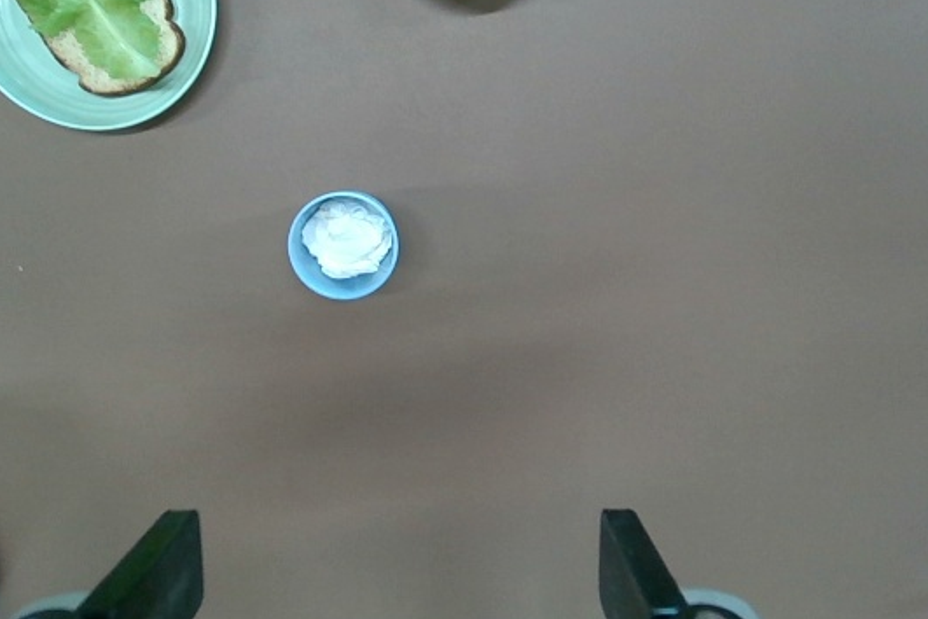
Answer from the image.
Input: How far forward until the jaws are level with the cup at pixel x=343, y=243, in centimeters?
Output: 37 cm
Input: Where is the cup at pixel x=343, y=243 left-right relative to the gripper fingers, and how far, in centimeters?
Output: Left: 7 cm
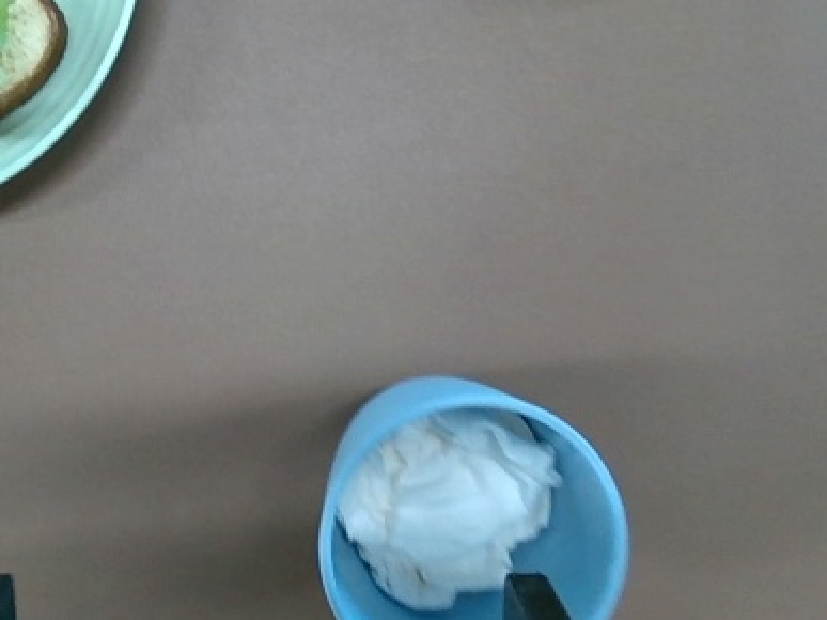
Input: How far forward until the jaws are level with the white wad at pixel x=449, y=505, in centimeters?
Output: 9 cm
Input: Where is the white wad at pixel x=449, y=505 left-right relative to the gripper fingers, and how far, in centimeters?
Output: Right: 5 cm
